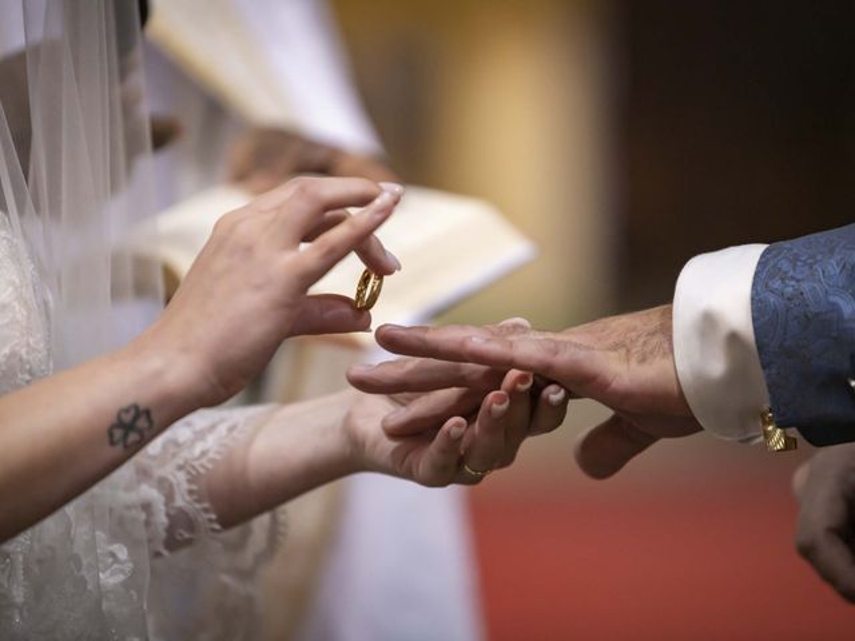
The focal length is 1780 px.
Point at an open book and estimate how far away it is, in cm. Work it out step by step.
Pixel: (414, 234)
Edges: (147, 239), (532, 258)
Size in the image = sqrt((532 - 147)^2 + (258 - 239)^2) = 385 px
True size: about 29.0 cm
Distance = focal length * true size / size in the image = 1780 * 29.0 / 385 = 134.1 cm
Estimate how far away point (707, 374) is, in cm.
97.0
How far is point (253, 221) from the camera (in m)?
0.912
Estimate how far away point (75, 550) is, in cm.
96.8
